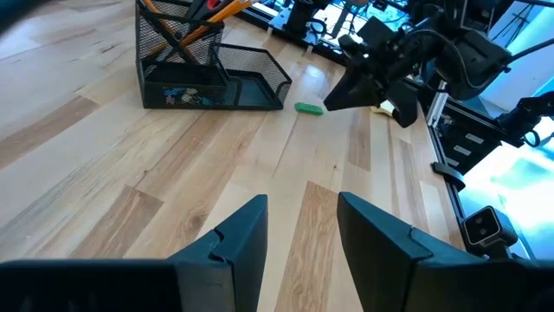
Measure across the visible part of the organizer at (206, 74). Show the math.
Real size: about 21.3 cm
Edges: (137, 54), (271, 56)
Size in the image = sqrt((271 - 137)^2 + (56 - 54)^2) = 134 px
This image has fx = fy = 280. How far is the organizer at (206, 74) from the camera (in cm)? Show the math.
Depth = focal length * real size / size in the image = 280 * 21.3 / 134 = 44.5 cm
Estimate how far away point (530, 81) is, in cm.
338.3
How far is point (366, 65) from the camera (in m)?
0.405
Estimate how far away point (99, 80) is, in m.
0.362
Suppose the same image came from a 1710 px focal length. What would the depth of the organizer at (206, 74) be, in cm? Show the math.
Depth = focal length * real size / size in the image = 1710 * 21.3 / 134 = 271.8 cm
